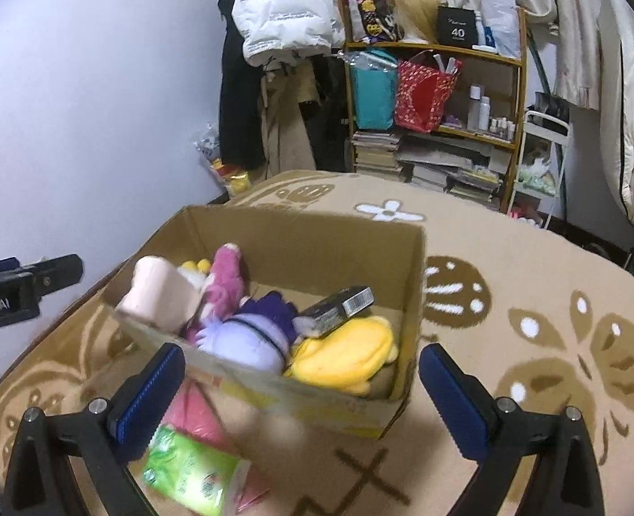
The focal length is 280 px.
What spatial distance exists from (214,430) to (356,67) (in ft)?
3.638

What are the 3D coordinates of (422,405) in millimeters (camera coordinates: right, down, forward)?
(95, 130, 211)

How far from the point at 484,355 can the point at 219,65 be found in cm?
142.0

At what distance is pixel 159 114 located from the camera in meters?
0.920

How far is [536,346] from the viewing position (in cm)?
22.8

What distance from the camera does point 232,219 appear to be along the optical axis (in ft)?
0.896

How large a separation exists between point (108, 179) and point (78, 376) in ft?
3.040

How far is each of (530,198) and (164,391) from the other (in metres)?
1.354

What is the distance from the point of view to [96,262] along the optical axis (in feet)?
2.971

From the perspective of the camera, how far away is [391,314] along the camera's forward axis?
0.284 meters

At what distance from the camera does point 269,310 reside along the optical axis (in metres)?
0.253

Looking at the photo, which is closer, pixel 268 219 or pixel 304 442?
pixel 304 442

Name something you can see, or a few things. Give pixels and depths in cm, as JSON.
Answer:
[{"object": "green tissue pack", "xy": [189, 471], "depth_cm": 13.6}, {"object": "pale pink plush", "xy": [158, 294], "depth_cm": 19.1}, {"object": "open cardboard box", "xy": [326, 254], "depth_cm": 26.7}, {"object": "yellow plush", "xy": [343, 353], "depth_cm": 19.6}, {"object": "pink packet", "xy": [194, 412], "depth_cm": 20.1}, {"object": "purple plush", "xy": [248, 335], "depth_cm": 21.6}]

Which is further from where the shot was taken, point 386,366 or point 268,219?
point 268,219

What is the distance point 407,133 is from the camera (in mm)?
1034

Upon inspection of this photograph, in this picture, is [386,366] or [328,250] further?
[328,250]

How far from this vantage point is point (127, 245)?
101.7cm

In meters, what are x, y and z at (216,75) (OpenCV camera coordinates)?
(-0.457, -0.856, 1.042)
